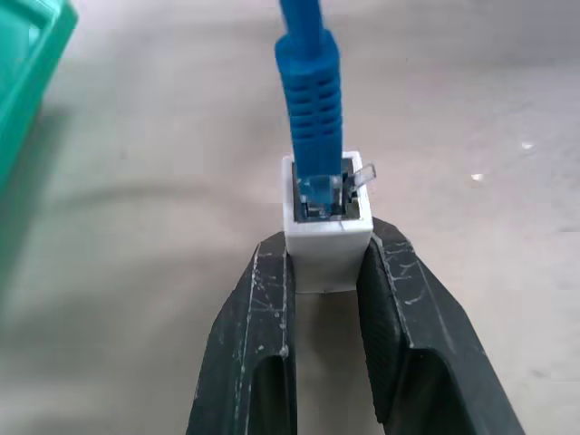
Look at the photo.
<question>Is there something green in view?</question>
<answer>Yes, part of a green object shows in the upper left corner.</answer>
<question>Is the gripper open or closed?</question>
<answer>The gripper is closed around a small white block-shaped part.</answer>
<question>Pick the farther one: the white coupler at (326,237) or the surface at (53,27).</question>
<answer>the surface at (53,27)</answer>
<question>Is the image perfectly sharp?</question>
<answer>No, it looks somewhat soft and blurry.</answer>
